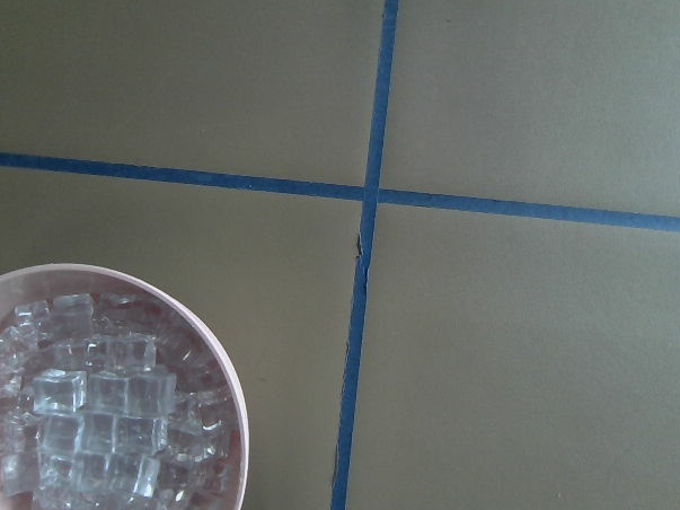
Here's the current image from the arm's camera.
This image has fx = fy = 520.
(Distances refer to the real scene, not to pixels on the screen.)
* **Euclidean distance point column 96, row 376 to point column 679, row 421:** 0.39 metres
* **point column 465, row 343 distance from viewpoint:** 0.37 metres
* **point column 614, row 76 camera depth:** 0.37 metres
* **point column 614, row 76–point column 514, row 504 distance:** 0.31 metres
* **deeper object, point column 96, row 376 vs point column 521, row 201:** point column 521, row 201
